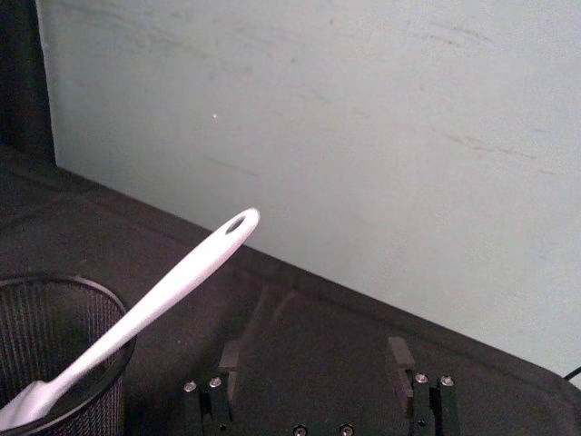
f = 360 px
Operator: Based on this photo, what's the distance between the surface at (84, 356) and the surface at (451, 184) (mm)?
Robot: approx. 602 mm
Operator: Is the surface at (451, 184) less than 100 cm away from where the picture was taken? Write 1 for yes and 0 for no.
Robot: 1
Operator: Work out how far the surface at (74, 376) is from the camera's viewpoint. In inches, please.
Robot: approx. 6.5 in
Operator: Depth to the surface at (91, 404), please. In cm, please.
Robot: approx. 14.1 cm
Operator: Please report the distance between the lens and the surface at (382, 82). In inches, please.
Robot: approx. 23.0 in
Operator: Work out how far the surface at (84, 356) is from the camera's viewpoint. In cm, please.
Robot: approx. 16.4 cm
